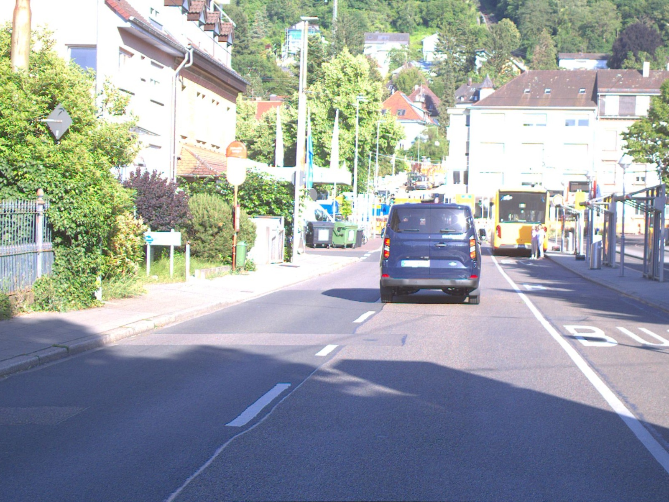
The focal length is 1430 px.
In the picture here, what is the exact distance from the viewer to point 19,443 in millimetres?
10190

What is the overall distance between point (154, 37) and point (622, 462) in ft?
125

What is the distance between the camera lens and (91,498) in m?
8.22

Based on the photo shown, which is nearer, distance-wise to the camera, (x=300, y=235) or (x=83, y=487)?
(x=83, y=487)

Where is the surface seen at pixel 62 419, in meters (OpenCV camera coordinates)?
(-2.16, 1.33, 11.40)

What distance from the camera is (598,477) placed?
896 cm

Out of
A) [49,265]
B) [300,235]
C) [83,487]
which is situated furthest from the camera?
[300,235]

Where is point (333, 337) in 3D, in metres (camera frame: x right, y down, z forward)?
(-0.01, 1.21, 20.14)

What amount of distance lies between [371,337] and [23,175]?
6.21 meters

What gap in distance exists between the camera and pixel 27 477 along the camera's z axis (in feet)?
29.1

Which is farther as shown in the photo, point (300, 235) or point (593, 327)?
point (300, 235)

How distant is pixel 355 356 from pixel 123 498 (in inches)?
354

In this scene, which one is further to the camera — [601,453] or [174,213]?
[174,213]

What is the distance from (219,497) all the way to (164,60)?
136ft

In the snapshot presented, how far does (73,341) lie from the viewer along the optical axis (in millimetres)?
17757

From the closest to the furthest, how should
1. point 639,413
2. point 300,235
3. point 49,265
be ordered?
1. point 639,413
2. point 49,265
3. point 300,235

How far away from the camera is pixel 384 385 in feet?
46.4

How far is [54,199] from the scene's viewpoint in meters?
21.8

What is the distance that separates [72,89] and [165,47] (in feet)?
86.5

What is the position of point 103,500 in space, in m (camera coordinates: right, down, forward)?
(-1.32, 1.42, 8.21)

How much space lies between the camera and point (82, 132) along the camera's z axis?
2294 cm

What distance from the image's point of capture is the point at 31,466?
9315 mm

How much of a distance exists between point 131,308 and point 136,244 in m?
2.49
